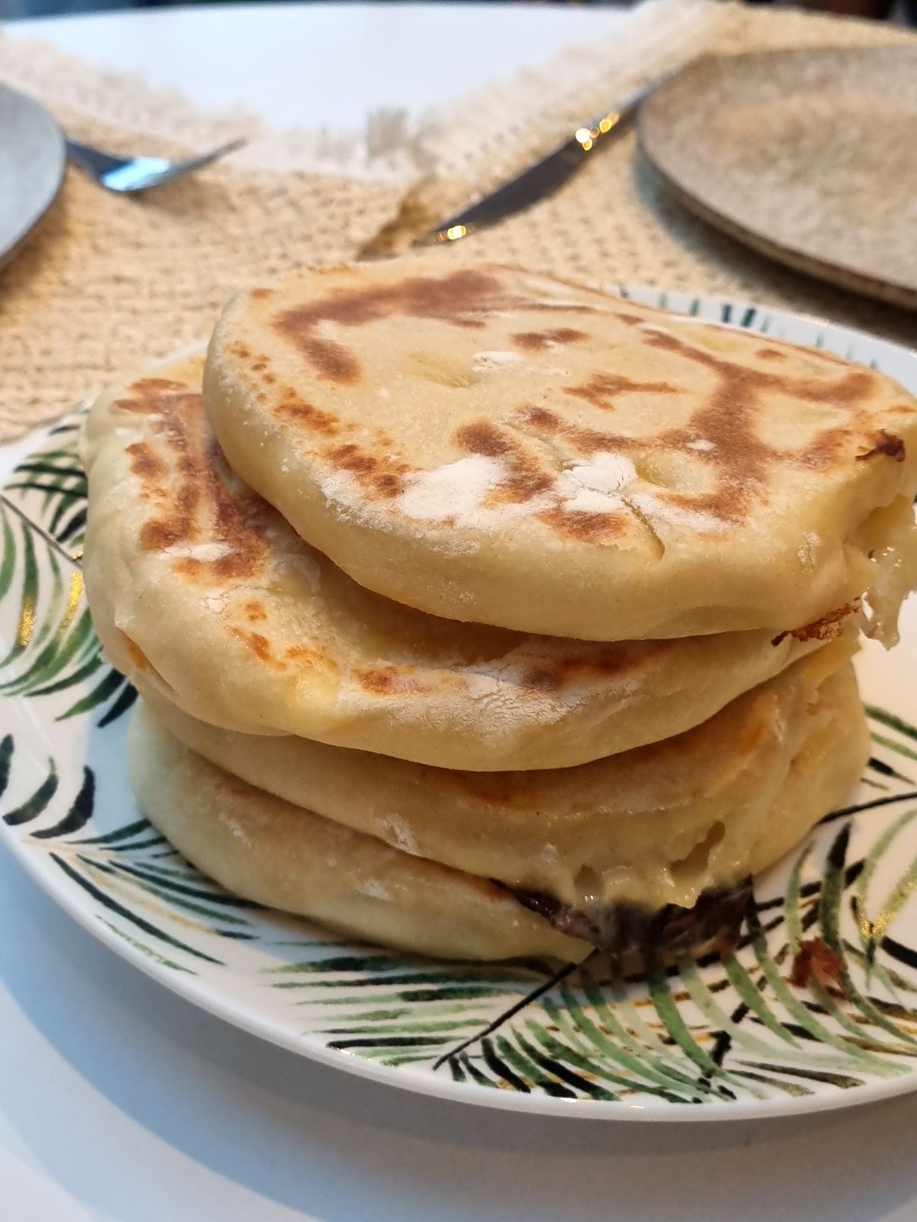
* **the spot at 385,628-to-silver fork at 138,166 depth gap:** 0.221m
* **the flatbread with browned spots at 346,638 z distance from camera:** 0.325m
* **the spot at 760,994 or the silver knife in front:** The spot at 760,994
* **lens-to-spot at 776,512 distance:** 0.317m
* **estimated 3D distance, the silver knife at 539,174 to the flatbread with browned spots at 346,638:** 0.275m
